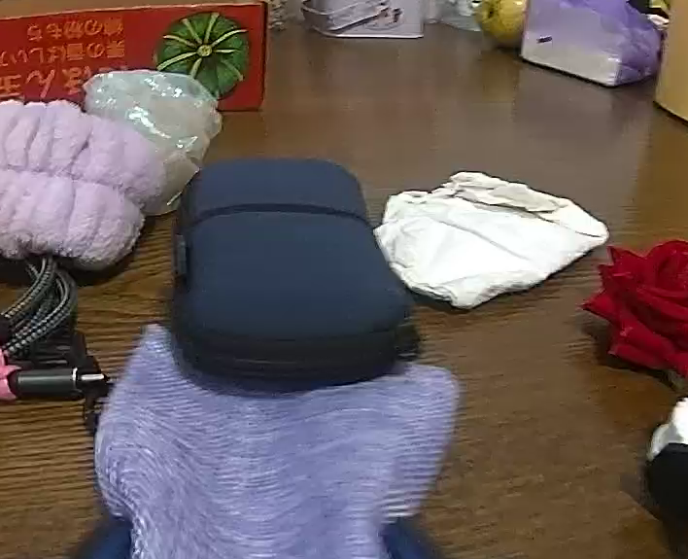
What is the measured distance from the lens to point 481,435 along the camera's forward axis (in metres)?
0.206

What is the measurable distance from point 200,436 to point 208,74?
31.3 cm

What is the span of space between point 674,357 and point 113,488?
0.182 m

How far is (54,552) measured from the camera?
15.5cm

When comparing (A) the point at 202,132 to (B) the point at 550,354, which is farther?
(A) the point at 202,132

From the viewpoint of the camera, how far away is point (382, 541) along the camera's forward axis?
0.144m

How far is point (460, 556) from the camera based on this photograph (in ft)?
0.547

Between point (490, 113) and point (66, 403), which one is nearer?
point (66, 403)

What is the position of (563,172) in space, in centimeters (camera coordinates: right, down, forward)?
(12.7, -6.3, 40.4)

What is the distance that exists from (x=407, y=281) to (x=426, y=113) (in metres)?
0.241

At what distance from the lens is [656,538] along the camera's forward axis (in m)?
0.175

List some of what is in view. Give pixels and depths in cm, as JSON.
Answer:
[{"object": "lilac knitted cloth", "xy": [265, 540], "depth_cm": 14.7}, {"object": "navy zip pouch", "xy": [290, 266], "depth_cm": 22.4}]

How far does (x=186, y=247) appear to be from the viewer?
237 millimetres

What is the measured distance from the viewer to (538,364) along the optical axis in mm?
239

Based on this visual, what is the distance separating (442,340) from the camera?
0.246m

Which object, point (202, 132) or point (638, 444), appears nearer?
point (638, 444)

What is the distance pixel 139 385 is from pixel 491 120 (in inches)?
13.87

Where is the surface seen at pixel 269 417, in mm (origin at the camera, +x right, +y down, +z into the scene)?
(-19, 35, 184)
